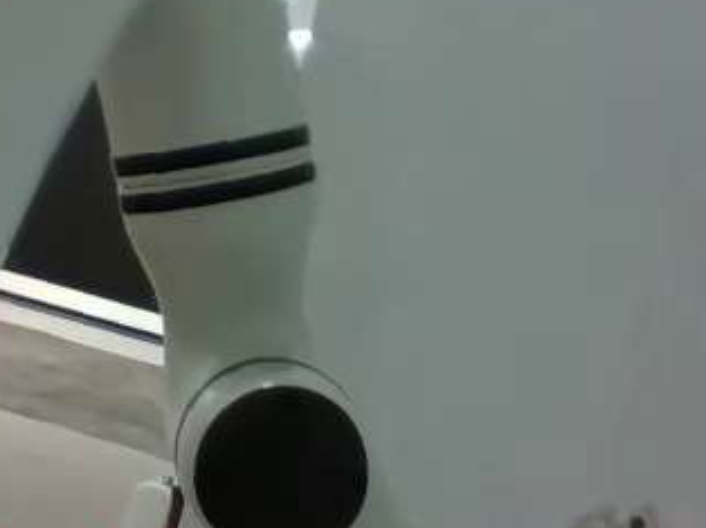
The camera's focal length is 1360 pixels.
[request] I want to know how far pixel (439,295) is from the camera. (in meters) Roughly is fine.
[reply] 0.76 m
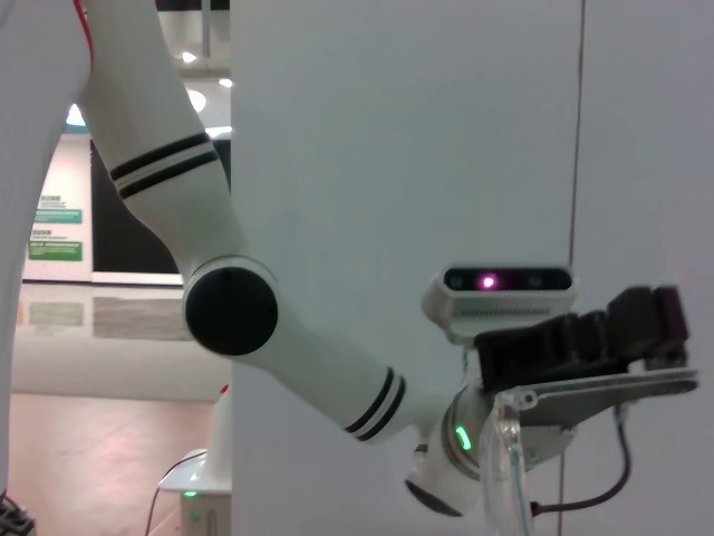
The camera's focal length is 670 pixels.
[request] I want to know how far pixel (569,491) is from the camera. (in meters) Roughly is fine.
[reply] 0.74 m
